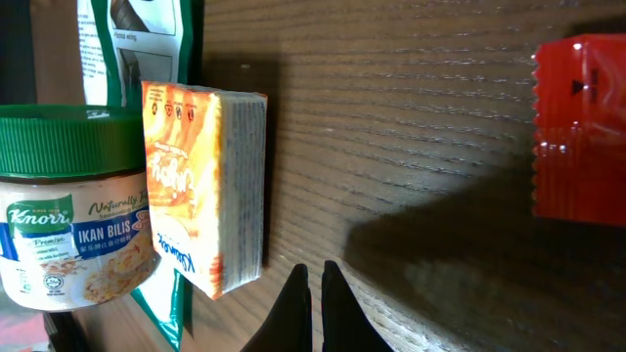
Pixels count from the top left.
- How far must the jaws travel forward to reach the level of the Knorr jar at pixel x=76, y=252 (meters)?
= 0.031
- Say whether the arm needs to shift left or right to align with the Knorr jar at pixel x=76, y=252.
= left
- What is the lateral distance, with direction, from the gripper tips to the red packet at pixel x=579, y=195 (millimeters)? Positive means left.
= -51
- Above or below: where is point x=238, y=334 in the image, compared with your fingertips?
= below
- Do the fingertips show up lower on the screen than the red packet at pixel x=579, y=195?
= yes
